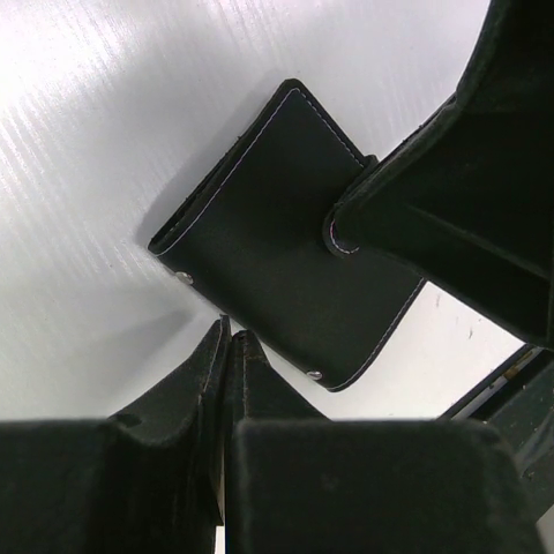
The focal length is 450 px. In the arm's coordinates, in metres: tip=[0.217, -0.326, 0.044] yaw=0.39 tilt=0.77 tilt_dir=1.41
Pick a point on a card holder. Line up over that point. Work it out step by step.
Card holder: pixel (244, 241)
Spot straight below the gripper: (207, 317)
Offset right in the image ≈ 0.010 m
Offset up in the image ≈ 0.029 m
Image right, in the arm's axes = (cos(yaw), sin(yaw)) = (cos(0.39), sin(0.39)) = (0.925, 0.380)
Image up, in the arm's axes = (-sin(yaw), cos(yaw)) = (-0.380, 0.925)
Move = offset right × image right + offset up × image up = 0.010 × (0.925, 0.380) + 0.029 × (-0.380, 0.925) = (-0.002, 0.031) m
Goal = tip + move = (0.217, -0.326) + (-0.002, 0.031) = (0.215, -0.295) m
Distance to move = √((-0.002)² + 0.031²) = 0.031 m
Lined up before the move (within 0.02 m)? 0.031 ≥ 0.02, so no
